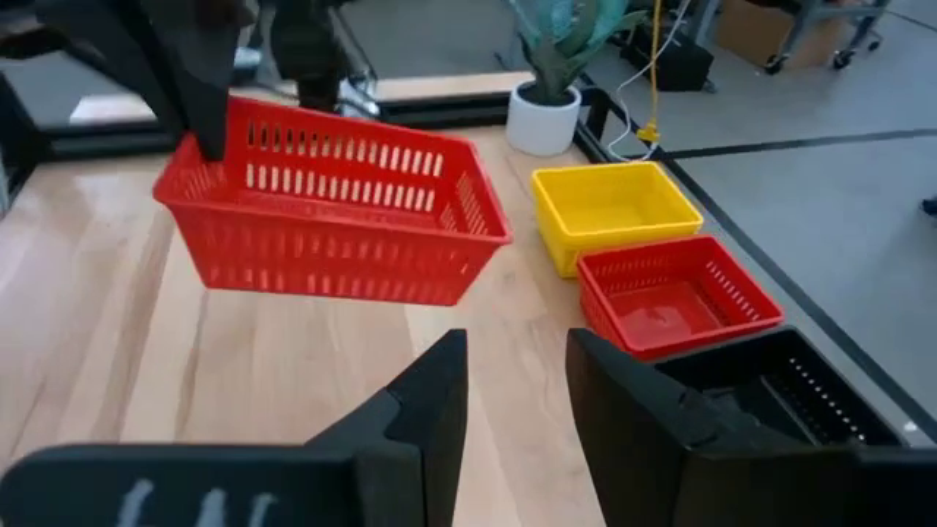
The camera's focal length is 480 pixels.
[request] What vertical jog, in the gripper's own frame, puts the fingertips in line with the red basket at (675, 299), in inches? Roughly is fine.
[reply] The up/down offset of the red basket at (675, 299) from the tool axis, in the gripper's frame, is 6 in down.
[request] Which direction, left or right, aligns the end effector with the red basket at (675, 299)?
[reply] For the red basket at (675, 299), it's right.
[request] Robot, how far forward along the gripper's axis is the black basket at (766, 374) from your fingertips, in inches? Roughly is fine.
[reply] 10 in ahead.
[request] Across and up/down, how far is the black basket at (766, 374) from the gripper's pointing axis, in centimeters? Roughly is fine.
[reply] You'd move 25 cm to the right and 18 cm down.
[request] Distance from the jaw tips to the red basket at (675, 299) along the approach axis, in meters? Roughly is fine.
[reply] 0.35 m more.
